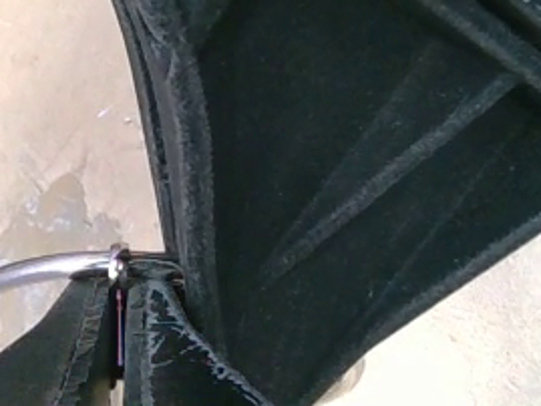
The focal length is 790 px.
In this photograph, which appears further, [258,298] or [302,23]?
[258,298]

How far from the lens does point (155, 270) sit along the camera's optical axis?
0.134 m

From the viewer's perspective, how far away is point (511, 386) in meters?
0.289

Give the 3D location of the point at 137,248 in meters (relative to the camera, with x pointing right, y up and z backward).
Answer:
(-0.056, -0.019, -0.327)

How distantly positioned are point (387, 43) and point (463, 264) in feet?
0.119

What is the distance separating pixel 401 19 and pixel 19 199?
27.3 cm

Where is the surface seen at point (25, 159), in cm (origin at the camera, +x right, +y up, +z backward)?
(-11.2, 1.9, -34.7)

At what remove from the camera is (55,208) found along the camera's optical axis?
33.8cm

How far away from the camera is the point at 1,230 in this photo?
0.341m

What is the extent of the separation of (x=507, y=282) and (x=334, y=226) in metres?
0.200

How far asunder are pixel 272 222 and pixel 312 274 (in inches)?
0.49

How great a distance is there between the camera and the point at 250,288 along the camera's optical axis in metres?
0.120

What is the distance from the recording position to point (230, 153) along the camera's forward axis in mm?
107

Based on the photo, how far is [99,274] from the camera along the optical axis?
134 millimetres

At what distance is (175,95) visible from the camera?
0.301 ft

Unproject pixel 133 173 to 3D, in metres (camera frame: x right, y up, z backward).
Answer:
(-0.060, 0.013, -0.336)

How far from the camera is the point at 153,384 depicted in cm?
8.8

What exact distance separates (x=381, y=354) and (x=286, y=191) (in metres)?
0.198

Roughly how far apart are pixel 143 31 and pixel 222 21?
0.010 metres
